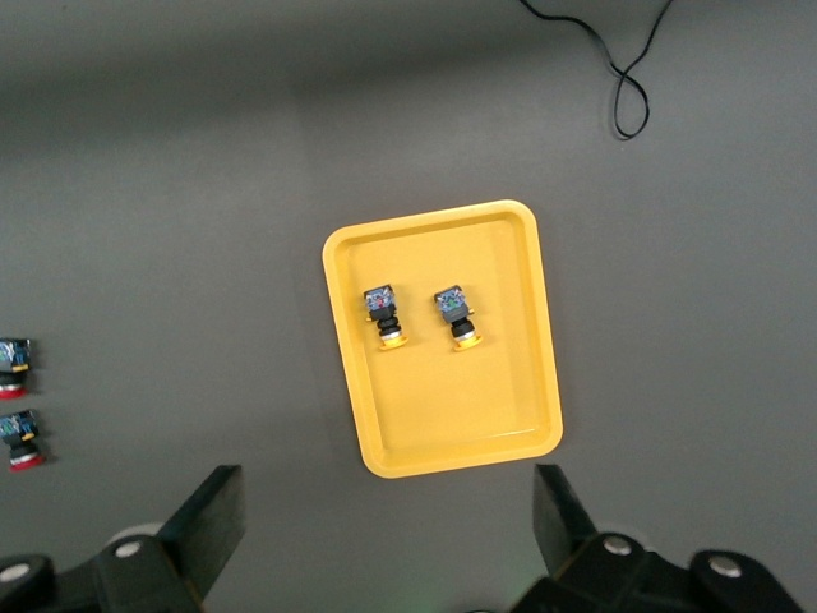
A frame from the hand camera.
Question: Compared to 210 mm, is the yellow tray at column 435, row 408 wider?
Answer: Yep.

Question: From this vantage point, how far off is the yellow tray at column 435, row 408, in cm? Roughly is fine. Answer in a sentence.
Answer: From the lens, the yellow tray at column 435, row 408 is about 67 cm away.

